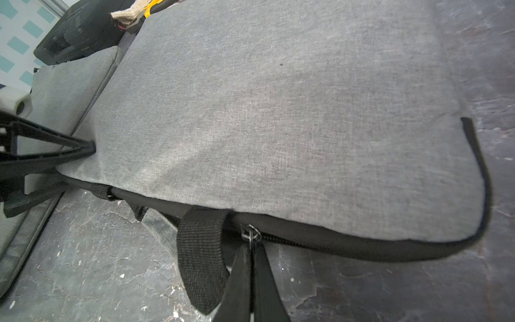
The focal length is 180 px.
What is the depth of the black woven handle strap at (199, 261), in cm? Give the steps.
Real size ~ 2.7 cm
Edges: (177, 261), (223, 262)
Size in pixels = sqrt((223 - 177)**2 + (262 - 261)**2) = 46 px
Distance = focal length * real size / size in pixels = 180 * 2.7 / 46 = 10.6 cm
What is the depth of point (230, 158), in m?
0.118
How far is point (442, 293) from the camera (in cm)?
9.4
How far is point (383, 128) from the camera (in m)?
0.097
